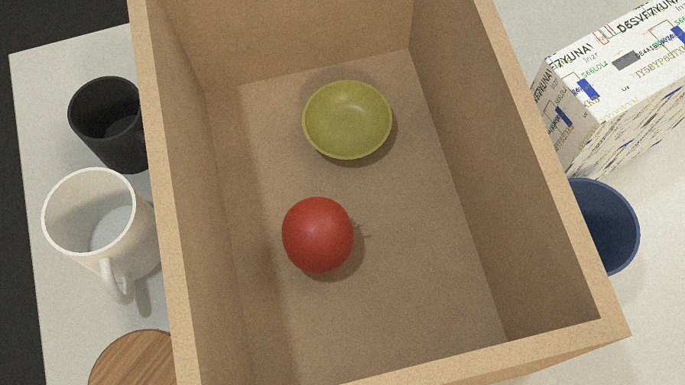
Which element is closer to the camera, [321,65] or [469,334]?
[469,334]

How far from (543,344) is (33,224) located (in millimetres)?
513

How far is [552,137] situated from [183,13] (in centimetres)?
33.8

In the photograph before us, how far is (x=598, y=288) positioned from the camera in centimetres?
36.0

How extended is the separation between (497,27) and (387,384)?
0.257 metres

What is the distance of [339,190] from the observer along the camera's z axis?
623 millimetres

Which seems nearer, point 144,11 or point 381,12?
point 144,11

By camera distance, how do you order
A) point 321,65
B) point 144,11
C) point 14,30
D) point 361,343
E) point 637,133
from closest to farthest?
point 144,11, point 637,133, point 361,343, point 321,65, point 14,30

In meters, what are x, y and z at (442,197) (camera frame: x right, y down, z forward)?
(0.101, 0.005, 0.617)

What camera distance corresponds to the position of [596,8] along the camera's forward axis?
70.2 centimetres

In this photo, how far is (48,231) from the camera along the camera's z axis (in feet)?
1.720

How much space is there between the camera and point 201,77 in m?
0.644

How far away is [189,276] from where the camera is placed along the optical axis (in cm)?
38.2

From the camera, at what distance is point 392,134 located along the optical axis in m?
0.645

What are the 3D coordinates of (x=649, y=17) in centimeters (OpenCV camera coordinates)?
(22.4, -12.8, 44.5)

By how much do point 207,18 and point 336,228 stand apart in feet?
0.749

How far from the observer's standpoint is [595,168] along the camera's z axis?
21.85 inches
